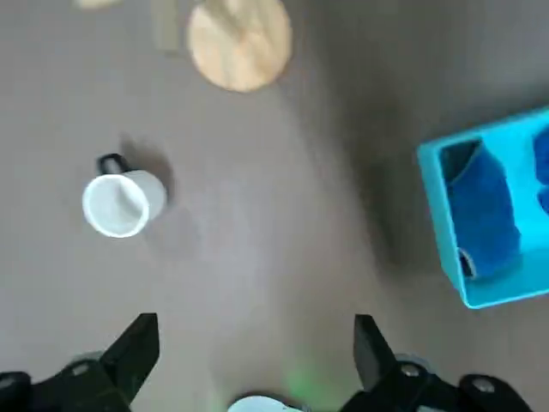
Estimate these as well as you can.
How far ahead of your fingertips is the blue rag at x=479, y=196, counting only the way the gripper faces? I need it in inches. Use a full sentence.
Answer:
The blue rag at x=479, y=196 lies ahead of the gripper tips, along the gripper axis, by 13.1 inches.
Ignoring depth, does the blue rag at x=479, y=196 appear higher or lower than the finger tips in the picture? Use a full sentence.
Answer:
The blue rag at x=479, y=196 is higher in the picture.
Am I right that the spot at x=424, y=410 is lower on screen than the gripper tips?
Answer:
Yes.
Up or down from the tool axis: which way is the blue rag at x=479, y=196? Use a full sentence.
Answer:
For pointing at the blue rag at x=479, y=196, the required vertical shift in the gripper's own frame is up.
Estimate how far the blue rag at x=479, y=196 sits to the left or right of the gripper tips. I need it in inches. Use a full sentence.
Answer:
Taken left-right from the claw, the blue rag at x=479, y=196 is located 11.7 inches to the right.
